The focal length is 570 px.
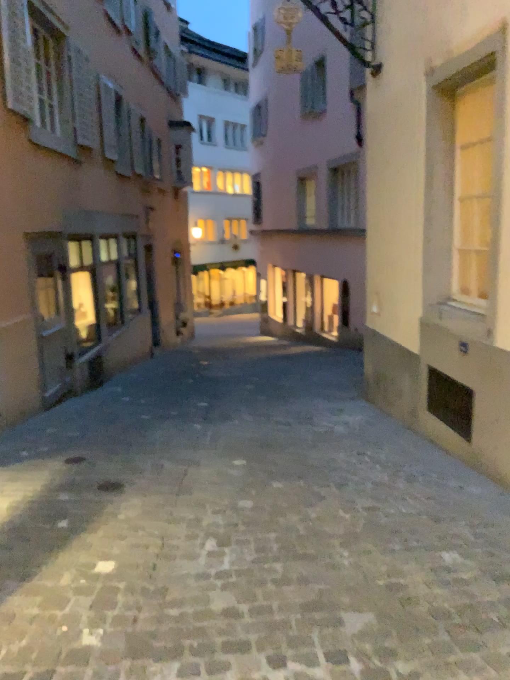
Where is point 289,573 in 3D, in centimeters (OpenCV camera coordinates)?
(16, 111, 261)

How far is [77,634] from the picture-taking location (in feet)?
7.15

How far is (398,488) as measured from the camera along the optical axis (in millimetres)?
3609

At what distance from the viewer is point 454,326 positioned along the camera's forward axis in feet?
13.5

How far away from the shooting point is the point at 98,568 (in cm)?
269

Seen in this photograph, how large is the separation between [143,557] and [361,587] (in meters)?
1.07

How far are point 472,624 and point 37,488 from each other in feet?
9.37

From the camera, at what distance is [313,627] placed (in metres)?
2.19

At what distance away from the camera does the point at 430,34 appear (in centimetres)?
442

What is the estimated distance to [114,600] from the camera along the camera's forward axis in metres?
2.42

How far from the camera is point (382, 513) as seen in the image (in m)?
3.25

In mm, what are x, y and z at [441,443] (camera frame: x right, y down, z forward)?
(1466, 871, 4441)

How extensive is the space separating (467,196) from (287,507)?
274 centimetres

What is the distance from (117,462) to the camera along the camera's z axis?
4.45 metres

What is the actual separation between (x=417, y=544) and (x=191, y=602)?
1.17m

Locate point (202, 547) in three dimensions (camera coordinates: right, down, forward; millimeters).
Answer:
(-267, 1102, 2908)

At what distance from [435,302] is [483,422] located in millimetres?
1273

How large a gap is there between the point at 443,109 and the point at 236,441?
10.6ft
